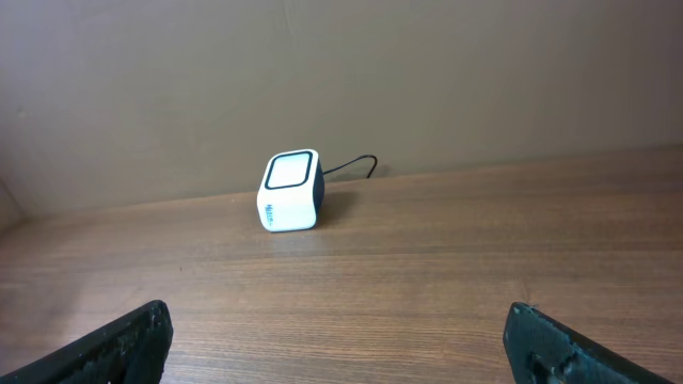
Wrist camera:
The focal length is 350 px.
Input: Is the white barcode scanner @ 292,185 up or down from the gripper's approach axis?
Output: down
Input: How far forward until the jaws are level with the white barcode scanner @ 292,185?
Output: 40.8 cm
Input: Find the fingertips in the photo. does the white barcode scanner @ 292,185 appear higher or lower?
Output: higher
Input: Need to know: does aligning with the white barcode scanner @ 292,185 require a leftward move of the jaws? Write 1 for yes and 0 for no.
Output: 1
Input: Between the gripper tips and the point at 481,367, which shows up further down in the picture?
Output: the point at 481,367
